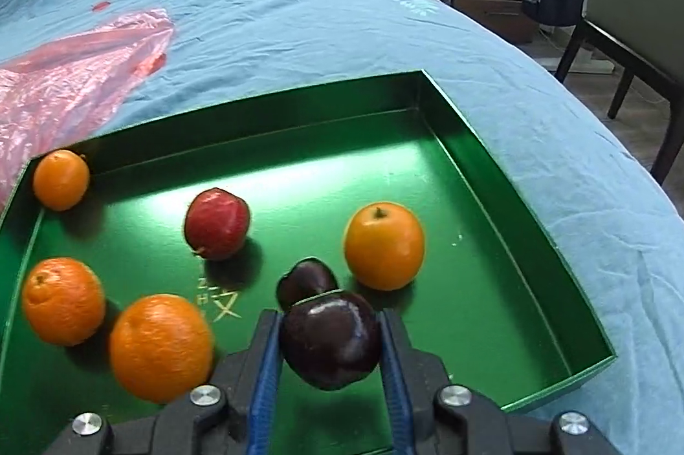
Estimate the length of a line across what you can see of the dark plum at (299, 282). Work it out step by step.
Real size: about 2.6 cm
Endpoints: (276, 292), (331, 270)
Size in the image = sqrt((331 - 276)^2 + (292 - 270)^2) = 59 px
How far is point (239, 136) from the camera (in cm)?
26.7
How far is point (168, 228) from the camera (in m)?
0.22
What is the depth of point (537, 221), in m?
0.17
